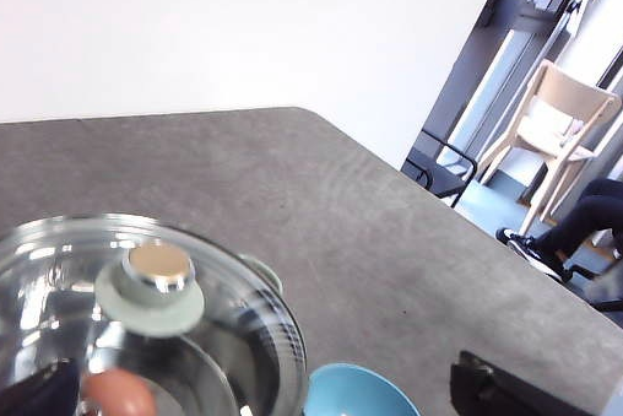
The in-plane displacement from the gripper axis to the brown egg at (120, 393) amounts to 104 mm left and 155 mm down.
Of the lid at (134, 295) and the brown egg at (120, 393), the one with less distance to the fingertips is the lid.
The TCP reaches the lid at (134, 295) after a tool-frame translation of 82 mm left, 69 mm down and 198 mm forward.
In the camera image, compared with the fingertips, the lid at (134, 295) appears higher.
